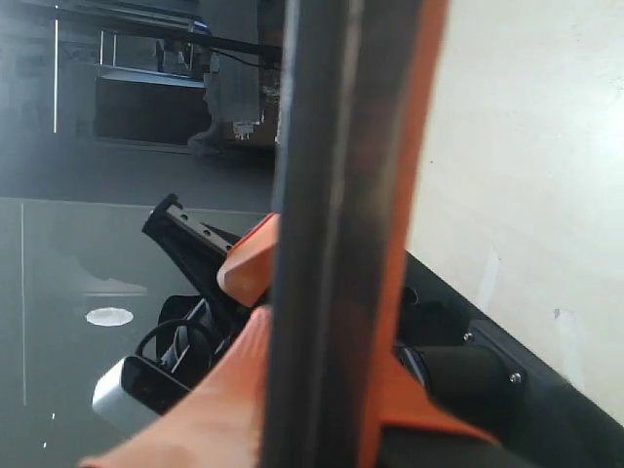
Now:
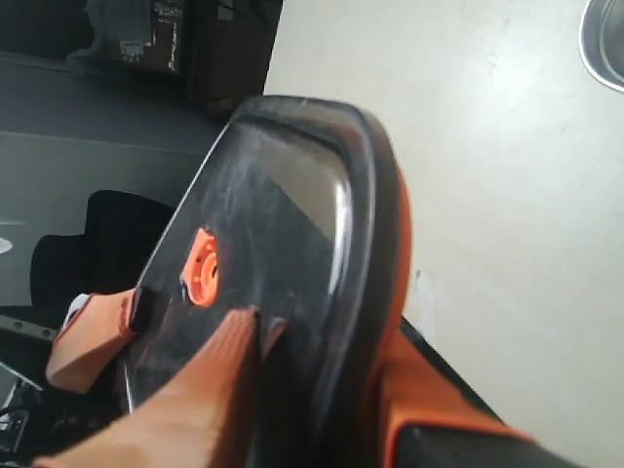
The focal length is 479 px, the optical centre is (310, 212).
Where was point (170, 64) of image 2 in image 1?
[276, 139]
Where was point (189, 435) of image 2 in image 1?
on the gripper
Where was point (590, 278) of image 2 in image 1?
out of view
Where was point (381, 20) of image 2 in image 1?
[489, 64]
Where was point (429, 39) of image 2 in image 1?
[544, 73]
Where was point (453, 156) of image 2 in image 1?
[585, 184]
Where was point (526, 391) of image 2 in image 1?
out of view
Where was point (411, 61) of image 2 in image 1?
[526, 97]
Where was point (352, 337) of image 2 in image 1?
moved
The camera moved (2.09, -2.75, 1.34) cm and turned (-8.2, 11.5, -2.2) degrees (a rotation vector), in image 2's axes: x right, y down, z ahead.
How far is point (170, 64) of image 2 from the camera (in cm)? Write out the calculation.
In image 1: (276, 139)
Lens distortion: small
With the camera's turn undone = (276, 139) rotated by (8.2, -11.5, 2.2) degrees = (178, 59)
Shift in x = 178 - 170 = 8 px, too small to triangulate
Estimated depth ~ 175.2 cm
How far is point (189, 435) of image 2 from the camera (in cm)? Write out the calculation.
In image 1: it moves with the camera, so can't triangulate
Estimated depth ~ 6.6 cm
